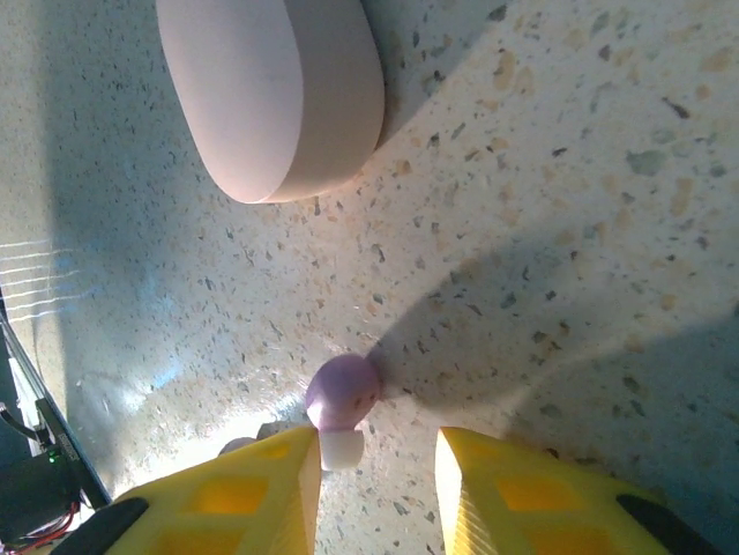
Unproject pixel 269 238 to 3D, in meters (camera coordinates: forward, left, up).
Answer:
(0.127, 0.029, 0.012)

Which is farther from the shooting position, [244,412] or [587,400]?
[244,412]

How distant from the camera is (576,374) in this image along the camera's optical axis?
7.4 centimetres

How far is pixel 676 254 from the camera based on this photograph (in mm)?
61

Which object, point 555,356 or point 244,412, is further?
point 244,412

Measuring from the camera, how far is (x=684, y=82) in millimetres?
56

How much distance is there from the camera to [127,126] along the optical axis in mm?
180

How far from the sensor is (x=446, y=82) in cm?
7.9

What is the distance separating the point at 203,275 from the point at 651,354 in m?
0.14

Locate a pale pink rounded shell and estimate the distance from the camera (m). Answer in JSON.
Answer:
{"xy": [271, 93], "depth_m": 0.074}

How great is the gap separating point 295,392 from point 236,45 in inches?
3.70

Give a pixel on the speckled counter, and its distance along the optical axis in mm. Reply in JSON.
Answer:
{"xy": [554, 174], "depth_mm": 70}

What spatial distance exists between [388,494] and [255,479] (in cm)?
5.6

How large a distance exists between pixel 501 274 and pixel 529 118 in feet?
0.09

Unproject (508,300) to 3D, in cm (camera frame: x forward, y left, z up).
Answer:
(8.0, -2.4, -0.3)

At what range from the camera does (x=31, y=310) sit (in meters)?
0.44

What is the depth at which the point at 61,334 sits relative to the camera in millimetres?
360

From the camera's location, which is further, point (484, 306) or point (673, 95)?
point (484, 306)

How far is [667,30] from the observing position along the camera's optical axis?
5.6cm
